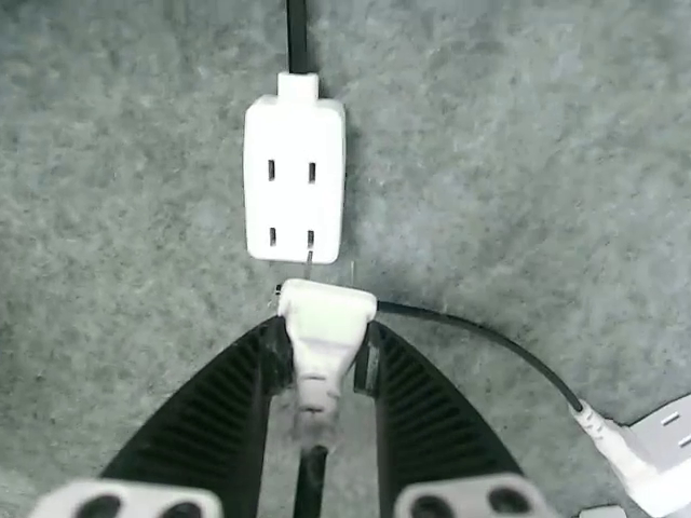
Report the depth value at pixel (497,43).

about 146 mm

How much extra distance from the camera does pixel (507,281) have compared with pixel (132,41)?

about 34 mm

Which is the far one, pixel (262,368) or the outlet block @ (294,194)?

the outlet block @ (294,194)

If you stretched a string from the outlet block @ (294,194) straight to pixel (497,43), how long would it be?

about 76 mm

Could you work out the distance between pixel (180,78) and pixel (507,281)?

about 133 mm

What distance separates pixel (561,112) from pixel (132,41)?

about 135 mm

